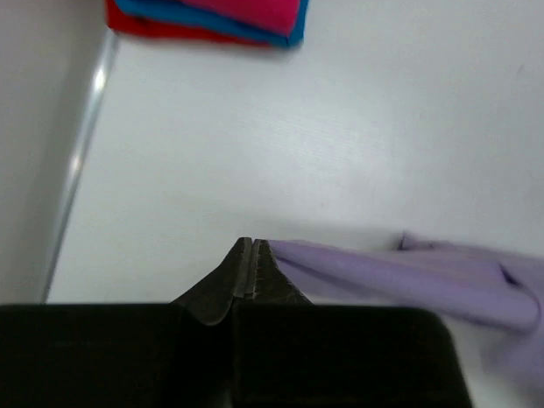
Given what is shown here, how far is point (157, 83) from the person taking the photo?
45.6 centimetres

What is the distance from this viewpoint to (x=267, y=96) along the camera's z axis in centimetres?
45.7

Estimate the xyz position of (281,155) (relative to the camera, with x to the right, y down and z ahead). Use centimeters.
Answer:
(1.2, -6.3, 45.1)

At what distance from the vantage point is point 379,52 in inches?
18.30

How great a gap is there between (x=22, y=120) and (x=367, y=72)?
43.3cm

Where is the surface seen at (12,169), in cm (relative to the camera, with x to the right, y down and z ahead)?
(-30.9, -4.1, 40.1)

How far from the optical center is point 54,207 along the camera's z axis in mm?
444

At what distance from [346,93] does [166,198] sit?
0.274 metres

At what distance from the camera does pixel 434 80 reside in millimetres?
464

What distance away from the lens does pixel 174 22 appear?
44.5cm

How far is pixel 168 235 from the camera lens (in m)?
0.442

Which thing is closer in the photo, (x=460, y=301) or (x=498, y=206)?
(x=460, y=301)

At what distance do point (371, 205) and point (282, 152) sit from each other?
0.134 m

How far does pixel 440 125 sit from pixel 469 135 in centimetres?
4.2

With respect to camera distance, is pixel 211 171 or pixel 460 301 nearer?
pixel 460 301

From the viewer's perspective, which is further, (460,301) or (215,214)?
(215,214)

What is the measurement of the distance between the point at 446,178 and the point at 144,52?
435 millimetres

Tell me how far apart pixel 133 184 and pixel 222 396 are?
419mm

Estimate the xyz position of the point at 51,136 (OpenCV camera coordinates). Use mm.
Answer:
(-283, -87, 433)

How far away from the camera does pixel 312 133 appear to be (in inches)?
17.89

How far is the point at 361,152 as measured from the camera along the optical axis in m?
0.453
